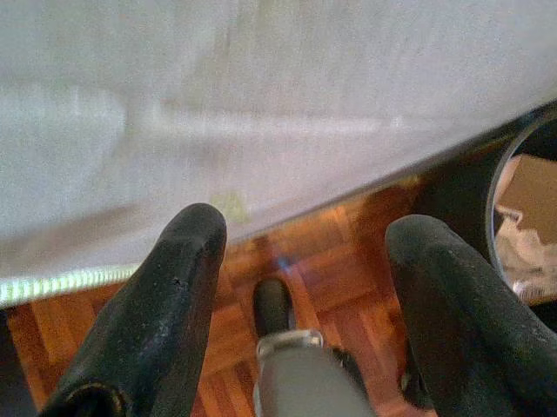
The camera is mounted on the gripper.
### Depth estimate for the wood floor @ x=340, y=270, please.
65.2cm

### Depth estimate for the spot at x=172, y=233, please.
8.1cm

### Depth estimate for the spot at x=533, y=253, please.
50.7cm

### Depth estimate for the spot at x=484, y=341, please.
6.1cm

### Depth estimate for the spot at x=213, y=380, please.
61.8cm

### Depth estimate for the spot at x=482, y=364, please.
6.0cm

